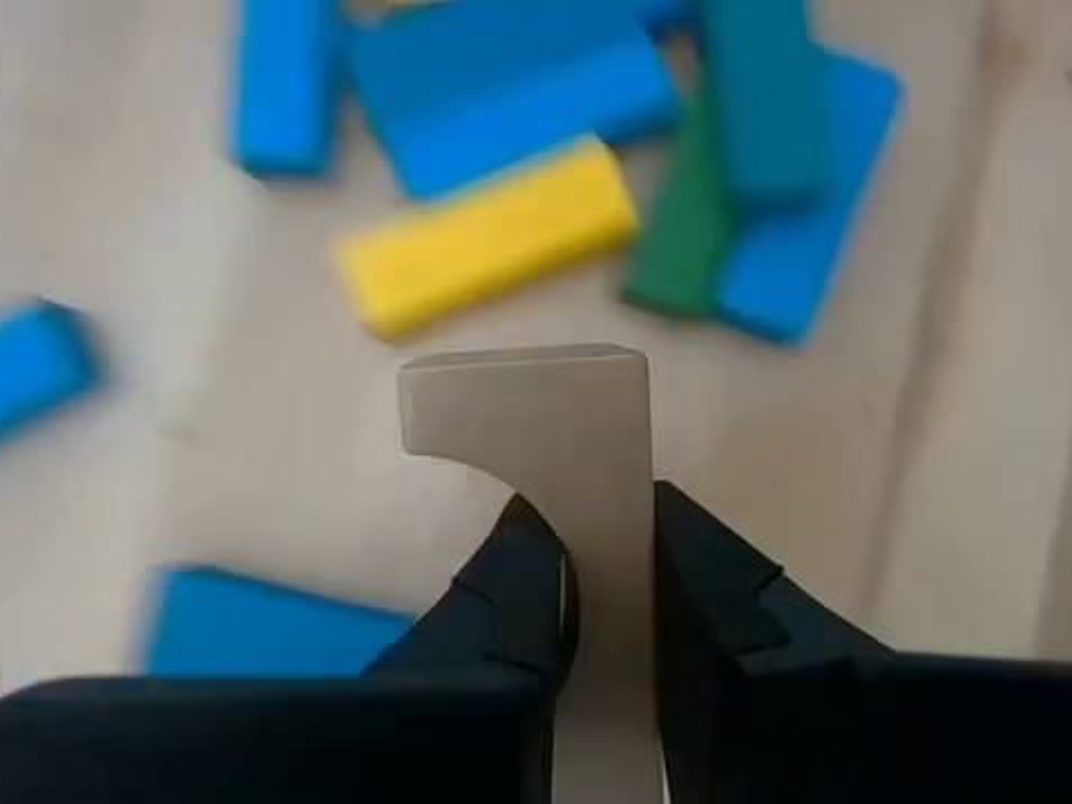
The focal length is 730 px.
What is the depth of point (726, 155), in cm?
17.3
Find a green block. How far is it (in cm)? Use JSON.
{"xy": [684, 244], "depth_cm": 18.2}
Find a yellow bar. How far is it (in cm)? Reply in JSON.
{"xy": [550, 215], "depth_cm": 18.3}
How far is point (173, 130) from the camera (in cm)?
20.2
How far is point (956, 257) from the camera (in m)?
0.20
